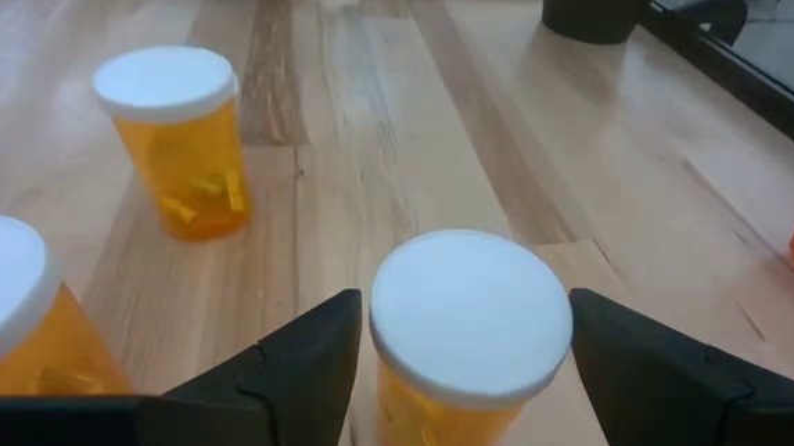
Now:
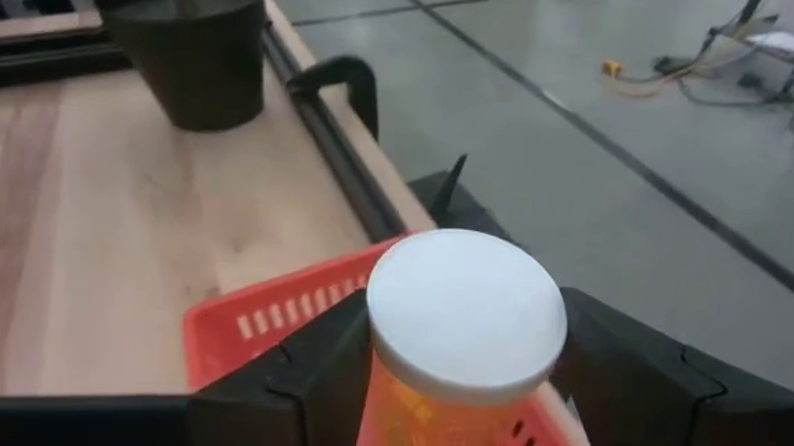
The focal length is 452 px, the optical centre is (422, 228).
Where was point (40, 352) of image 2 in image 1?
[561, 176]
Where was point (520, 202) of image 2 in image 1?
hidden
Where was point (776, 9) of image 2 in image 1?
out of view
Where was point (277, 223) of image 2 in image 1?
[710, 125]
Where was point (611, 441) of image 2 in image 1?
on the gripper
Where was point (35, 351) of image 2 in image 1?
[556, 174]
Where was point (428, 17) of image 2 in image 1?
hidden
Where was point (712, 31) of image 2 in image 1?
out of view
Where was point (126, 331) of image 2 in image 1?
[627, 178]
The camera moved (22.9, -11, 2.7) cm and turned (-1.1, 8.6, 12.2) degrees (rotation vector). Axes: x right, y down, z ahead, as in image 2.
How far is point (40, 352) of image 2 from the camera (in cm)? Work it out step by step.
In image 1: (561, 176)
Lens distortion: small
Without the rotation = (561, 176) rotated by (1.1, -8.6, -12.2) degrees = (476, 149)
Shift in x = 476 - 40 = 436 px
Pixels from centre = 476 - 422 = 54 px
Depth = (focal length * move right - pixels from centre * move ahead) / shift = (452 * 22.9 - 54 * 2.7) / 436 = (10350.8 - 145.8) / 436 = 10205 / 436 = 23.4 cm
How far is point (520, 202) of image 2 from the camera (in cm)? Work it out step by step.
In image 1: hidden, so can't triangulate
Estimated depth ≈ 161.0 cm
